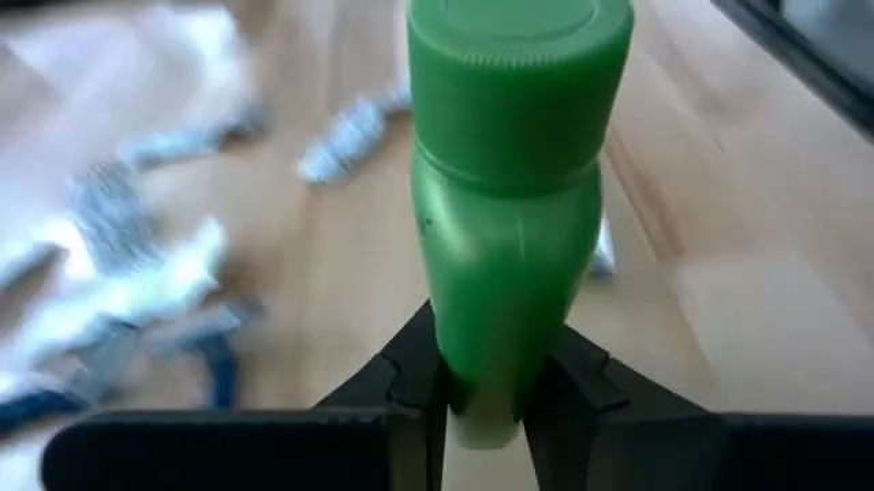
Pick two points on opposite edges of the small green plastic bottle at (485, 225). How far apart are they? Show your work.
True span ~ 2.2 cm
Edges: (417, 225), (601, 225)
Span in pixels = 601 - 417 = 184 px
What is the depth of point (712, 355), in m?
0.128
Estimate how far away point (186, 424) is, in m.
0.034
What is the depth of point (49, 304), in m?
0.183
